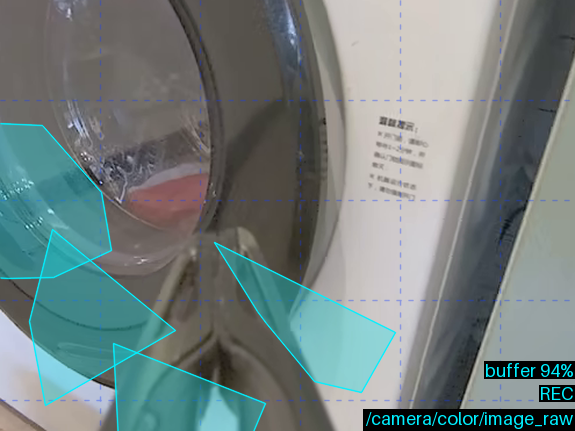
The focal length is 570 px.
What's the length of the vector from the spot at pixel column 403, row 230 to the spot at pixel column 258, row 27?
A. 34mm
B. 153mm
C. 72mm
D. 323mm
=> B
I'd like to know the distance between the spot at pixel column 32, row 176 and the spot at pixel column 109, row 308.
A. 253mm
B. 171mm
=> B
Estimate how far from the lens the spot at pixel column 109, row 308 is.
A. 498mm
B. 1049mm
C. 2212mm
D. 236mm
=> A
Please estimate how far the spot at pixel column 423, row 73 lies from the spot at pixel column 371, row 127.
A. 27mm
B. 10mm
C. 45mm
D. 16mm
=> C
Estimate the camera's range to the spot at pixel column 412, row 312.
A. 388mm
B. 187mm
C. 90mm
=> A
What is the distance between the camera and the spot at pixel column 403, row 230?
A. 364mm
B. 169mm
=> A
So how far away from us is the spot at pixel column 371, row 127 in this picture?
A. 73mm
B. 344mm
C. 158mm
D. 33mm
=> B
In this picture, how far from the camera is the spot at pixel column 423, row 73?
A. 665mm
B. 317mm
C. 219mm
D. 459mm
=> B
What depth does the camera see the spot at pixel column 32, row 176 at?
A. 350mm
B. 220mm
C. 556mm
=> C
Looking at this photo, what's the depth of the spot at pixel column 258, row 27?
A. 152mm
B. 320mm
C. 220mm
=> B
